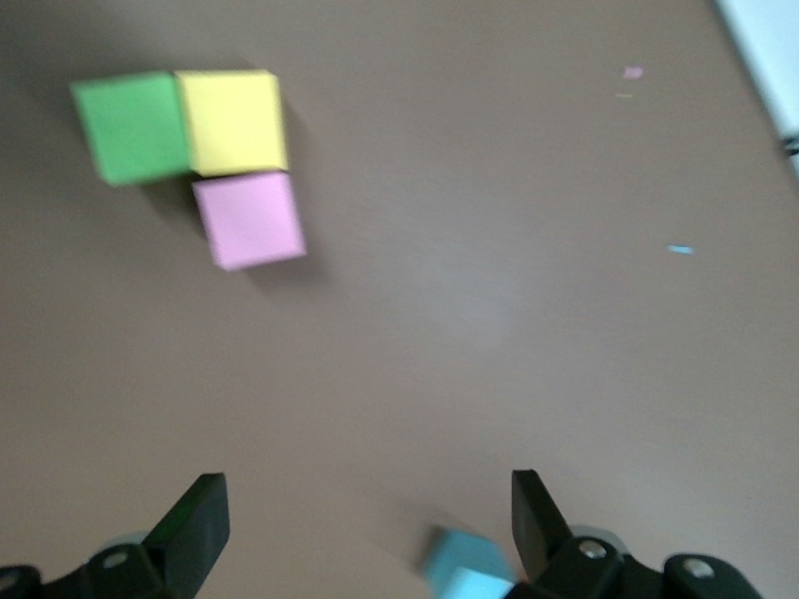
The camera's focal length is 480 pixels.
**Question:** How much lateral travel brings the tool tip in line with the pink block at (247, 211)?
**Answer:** 9.7 centimetres left.

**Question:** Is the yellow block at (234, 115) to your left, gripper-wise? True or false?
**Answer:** True.

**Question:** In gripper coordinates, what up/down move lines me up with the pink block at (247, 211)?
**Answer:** 10.2 centimetres up.

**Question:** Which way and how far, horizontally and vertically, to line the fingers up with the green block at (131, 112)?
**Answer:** 16.6 centimetres left, then 16.5 centimetres up.

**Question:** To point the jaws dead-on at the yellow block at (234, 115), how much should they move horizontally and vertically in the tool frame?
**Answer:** 10.2 centimetres left, then 16.7 centimetres up.

